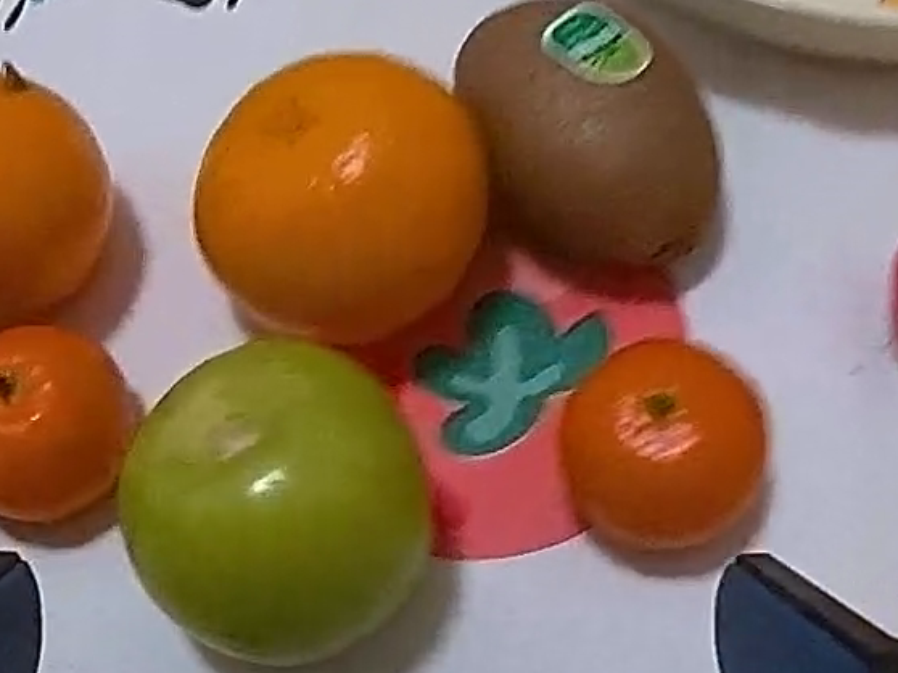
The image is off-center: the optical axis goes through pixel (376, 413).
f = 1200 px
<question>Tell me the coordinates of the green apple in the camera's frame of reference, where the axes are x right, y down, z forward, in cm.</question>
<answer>(-1.4, 3.2, 18.3)</answer>
